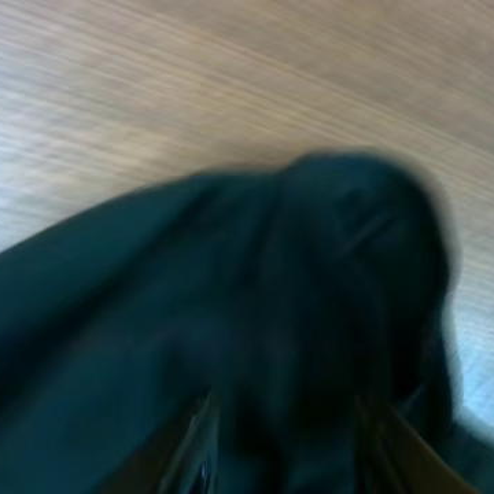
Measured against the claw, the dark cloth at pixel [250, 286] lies left.
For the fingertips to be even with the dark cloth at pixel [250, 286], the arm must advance 5 centimetres.
